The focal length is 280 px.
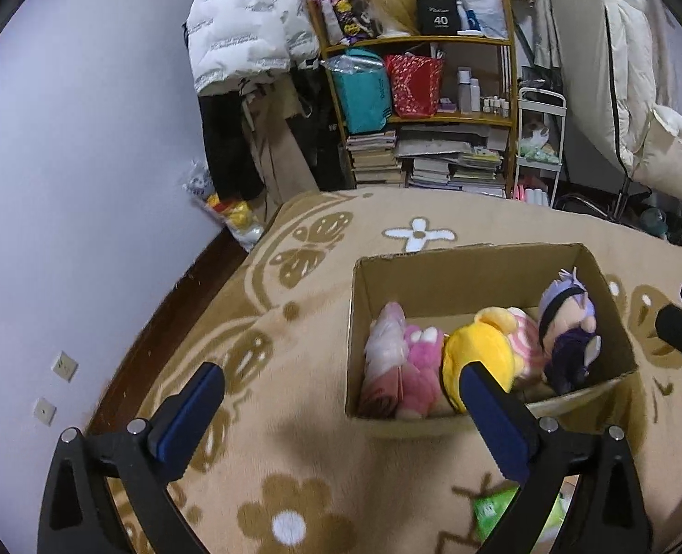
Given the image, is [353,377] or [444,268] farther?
[444,268]

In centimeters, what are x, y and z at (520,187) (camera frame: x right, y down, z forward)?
(77.4, -39.1, 100.2)

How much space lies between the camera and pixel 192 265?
114.7 centimetres

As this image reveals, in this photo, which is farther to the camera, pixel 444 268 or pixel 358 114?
pixel 358 114

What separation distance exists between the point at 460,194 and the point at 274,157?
78.7 cm

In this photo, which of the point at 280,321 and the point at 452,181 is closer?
the point at 280,321

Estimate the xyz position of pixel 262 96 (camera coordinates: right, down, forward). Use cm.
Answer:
(-28.4, -65.4, 84.4)

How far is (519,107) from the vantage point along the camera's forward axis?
2.353ft

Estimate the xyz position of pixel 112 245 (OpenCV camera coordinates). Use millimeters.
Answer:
(-828, -119, 774)

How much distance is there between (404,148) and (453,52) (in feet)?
1.665

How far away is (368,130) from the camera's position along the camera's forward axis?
96.6cm

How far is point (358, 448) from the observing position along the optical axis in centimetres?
24.1

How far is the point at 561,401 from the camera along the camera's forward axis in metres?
0.136

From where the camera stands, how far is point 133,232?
851 millimetres

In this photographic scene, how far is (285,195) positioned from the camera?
115.2 centimetres

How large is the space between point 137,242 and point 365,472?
3.547 feet

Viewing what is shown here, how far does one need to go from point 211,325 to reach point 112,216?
772 millimetres

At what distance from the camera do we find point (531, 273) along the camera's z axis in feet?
0.808

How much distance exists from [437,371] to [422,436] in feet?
0.238

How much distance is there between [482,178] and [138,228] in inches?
54.48

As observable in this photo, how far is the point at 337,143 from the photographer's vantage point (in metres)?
1.093

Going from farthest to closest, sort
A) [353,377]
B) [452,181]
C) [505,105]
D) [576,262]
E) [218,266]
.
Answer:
[218,266]
[452,181]
[505,105]
[576,262]
[353,377]

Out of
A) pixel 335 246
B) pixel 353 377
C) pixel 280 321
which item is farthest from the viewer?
pixel 335 246
